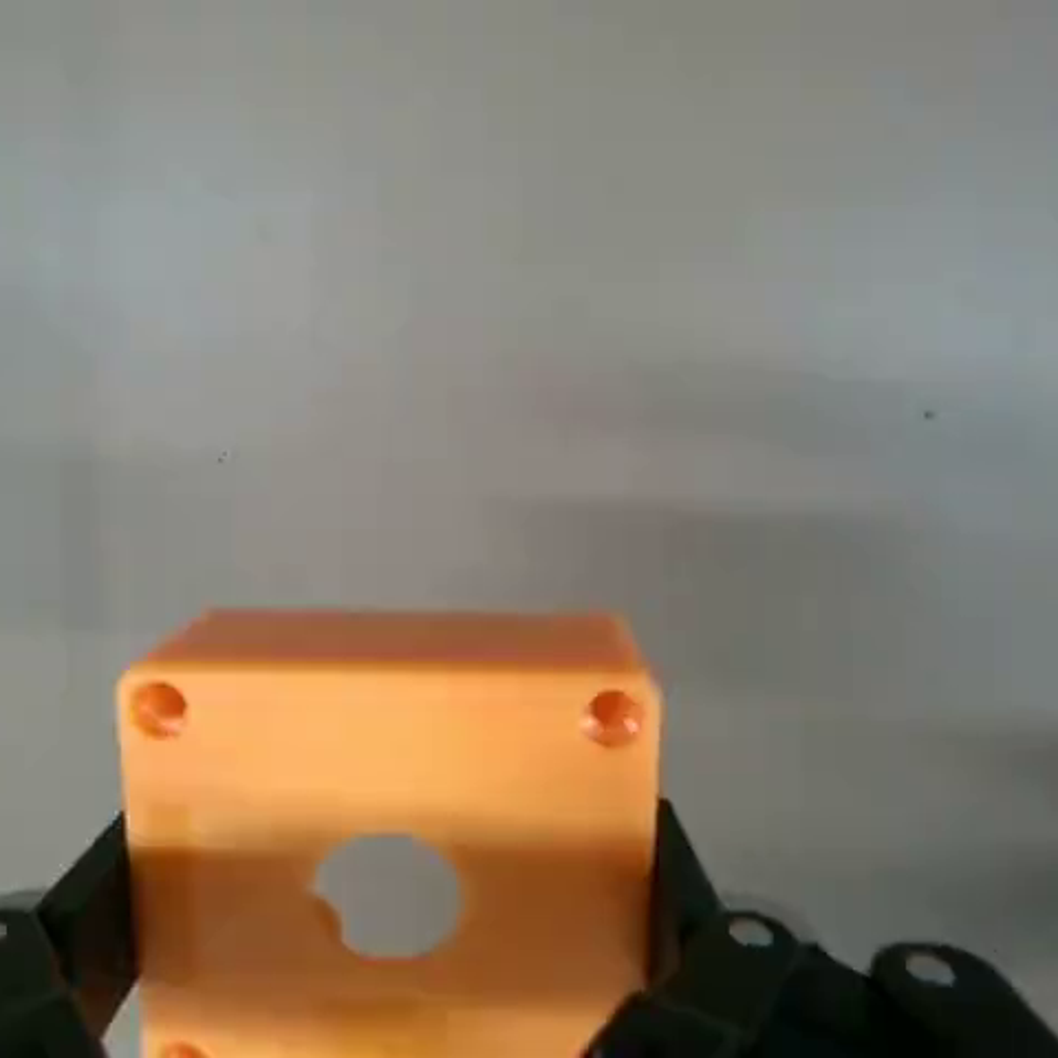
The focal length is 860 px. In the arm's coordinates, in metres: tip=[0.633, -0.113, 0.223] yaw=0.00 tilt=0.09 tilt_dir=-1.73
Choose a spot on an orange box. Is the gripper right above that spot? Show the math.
Orange box: pixel (283, 737)
Spot straight below the gripper: (406, 818)
Gap right in the image ≈ -0.014 m
Gap up in the image ≈ 0.031 m
Image right, in the arm's axes = (cos(yaw), sin(yaw)) = (cos(0.00), sin(0.00)) = (1.000, 0.000)
Image up, in the arm's axes = (-sin(yaw), cos(yaw)) = (0.000, 1.000)
Move = gap right · image right + gap up · image up = -0.014 · (1.000, 0.000) + 0.031 · (0.000, 1.000) = (-0.014, 0.031) m
New position = tip + move = (0.633, -0.113) + (-0.014, 0.031) = (0.619, -0.082) m
Distance to move = √((-0.014)² + 0.031²) = 0.034 m
Lined up (within 0.02 m)? 0.034 ≥ 0.02, so no
